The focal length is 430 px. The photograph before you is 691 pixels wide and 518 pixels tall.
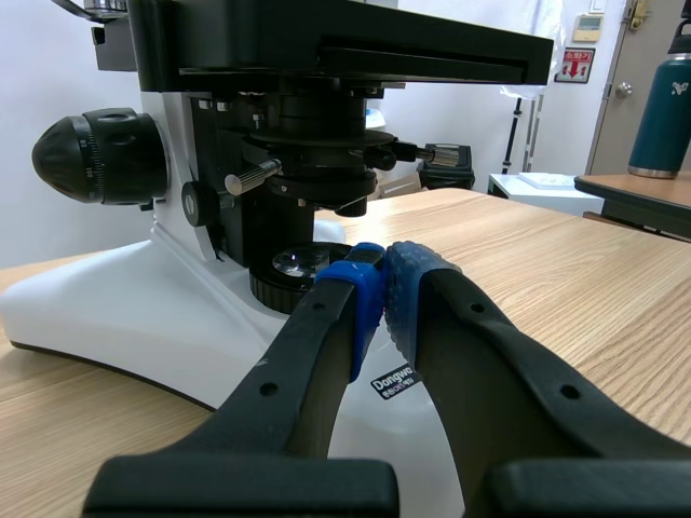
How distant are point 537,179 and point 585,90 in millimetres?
715

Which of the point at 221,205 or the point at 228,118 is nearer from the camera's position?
the point at 228,118

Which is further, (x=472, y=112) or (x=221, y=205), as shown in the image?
(x=472, y=112)

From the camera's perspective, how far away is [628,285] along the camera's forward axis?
16.13 inches

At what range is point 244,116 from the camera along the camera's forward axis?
0.184 meters

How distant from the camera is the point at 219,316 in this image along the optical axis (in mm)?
207

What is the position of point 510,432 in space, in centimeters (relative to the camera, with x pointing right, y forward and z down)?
(2.7, 7.2, 2.8)

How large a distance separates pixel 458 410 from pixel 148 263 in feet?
0.732

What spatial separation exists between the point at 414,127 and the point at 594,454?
239.6 centimetres

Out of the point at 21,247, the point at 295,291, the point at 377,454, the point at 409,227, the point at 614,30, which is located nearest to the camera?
the point at 377,454

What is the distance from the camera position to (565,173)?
8.043ft

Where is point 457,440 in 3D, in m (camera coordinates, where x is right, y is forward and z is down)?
(0.024, 0.094, 0.039)

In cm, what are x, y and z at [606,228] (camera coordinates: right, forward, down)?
(35.5, 58.1, -5.3)

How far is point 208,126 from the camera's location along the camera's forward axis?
0.202 meters

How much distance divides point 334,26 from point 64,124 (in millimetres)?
185

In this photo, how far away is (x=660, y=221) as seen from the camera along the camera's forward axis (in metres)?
0.738

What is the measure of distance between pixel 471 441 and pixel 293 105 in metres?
0.132

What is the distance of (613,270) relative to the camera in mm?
444

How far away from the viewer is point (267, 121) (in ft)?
0.580

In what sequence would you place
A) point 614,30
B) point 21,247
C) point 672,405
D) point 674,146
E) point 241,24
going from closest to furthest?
1. point 241,24
2. point 672,405
3. point 674,146
4. point 21,247
5. point 614,30

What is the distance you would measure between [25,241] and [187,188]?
46.22 inches

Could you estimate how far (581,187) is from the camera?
885 millimetres

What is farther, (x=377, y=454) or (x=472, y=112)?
(x=472, y=112)
